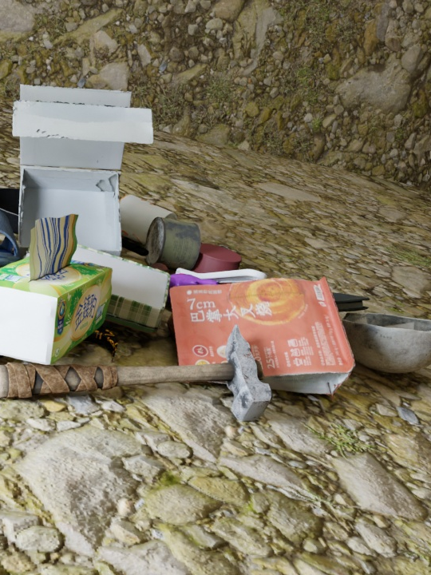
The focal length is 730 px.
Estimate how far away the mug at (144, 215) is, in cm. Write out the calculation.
Opposite edges: (125, 196), (174, 217)
Actual size ≈ 10.6 cm
Size in the image = sqrt((174 - 125)^2 + (217 - 196)^2) = 53 px
Depth = focal length * actual size / size in the image = 730 * 10.6 / 53 = 146.0 cm
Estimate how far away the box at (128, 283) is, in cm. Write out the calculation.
Opposite edges: (72, 260), (167, 290)
Actual size ≈ 13.7 cm
Size in the image = sqrt((167 - 72)^2 + (290 - 260)^2) = 100 px
Depth = focal length * actual size / size in the image = 730 * 13.7 / 100 = 100.0 cm
